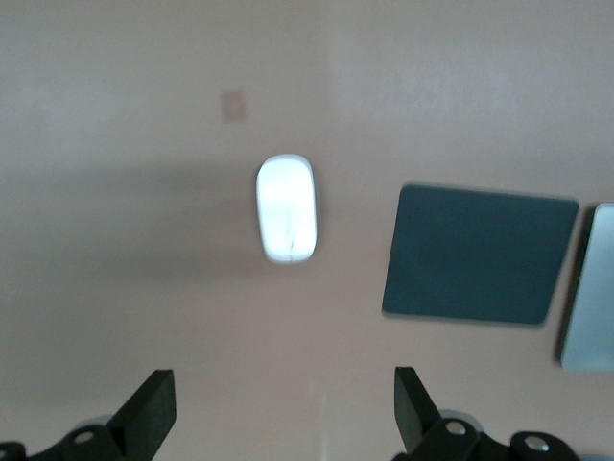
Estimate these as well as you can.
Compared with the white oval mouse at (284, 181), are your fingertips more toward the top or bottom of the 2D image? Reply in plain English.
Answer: The fingertips are nearer the bottom of the 2D image than the white oval mouse at (284, 181).
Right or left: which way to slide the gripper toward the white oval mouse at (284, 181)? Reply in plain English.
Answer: Left, judging by the image.
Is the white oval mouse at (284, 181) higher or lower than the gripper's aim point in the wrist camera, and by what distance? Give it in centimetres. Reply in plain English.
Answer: 9.7 cm up in the tool frame.
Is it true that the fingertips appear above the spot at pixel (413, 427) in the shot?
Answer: Yes.
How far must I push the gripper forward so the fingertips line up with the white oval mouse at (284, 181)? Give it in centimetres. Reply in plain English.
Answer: 23.9 cm forward.
